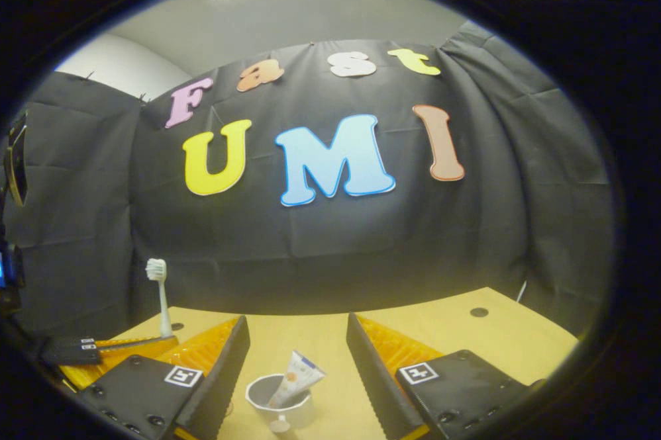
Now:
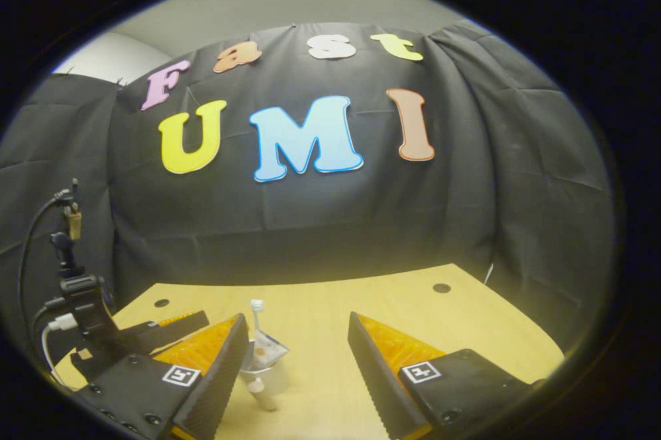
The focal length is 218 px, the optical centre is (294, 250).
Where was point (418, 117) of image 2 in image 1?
[445, 134]
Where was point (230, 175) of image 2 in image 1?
[255, 198]
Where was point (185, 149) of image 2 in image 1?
[210, 170]
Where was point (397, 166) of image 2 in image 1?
[429, 187]
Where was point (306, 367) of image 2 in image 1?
[337, 407]
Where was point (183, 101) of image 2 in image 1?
[207, 120]
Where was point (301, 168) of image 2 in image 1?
[330, 191]
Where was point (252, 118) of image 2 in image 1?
[278, 138]
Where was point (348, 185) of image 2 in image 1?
[380, 209]
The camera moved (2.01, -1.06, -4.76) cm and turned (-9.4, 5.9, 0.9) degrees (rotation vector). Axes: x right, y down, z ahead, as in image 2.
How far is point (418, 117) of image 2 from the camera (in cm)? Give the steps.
Match in image 1: (445, 134)
Lens distortion: too large to triangulate
Depth ≈ 48.9 cm
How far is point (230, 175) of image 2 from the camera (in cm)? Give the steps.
Match in image 1: (255, 198)
Lens distortion: too large to triangulate
Depth ≈ 65.7 cm
